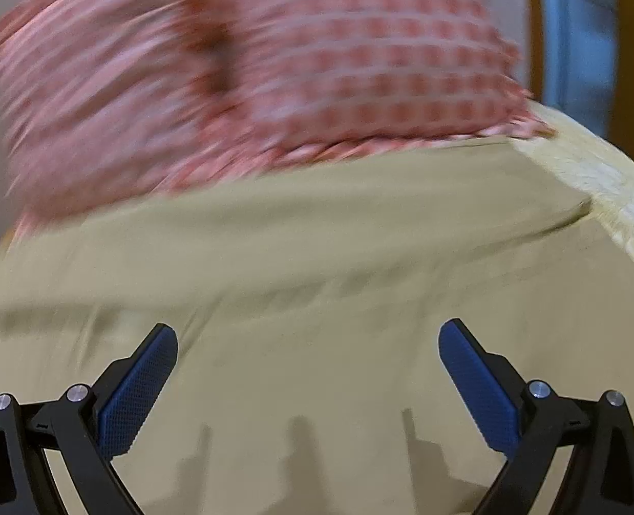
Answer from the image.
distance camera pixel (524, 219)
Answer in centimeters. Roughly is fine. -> Approx. 24 centimeters.
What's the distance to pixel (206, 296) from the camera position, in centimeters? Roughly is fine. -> Approx. 24 centimeters.
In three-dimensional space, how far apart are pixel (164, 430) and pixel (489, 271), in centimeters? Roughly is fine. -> Approx. 25 centimeters.
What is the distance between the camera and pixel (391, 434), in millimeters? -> Approx. 146 millimeters.
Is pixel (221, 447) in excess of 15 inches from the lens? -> No.
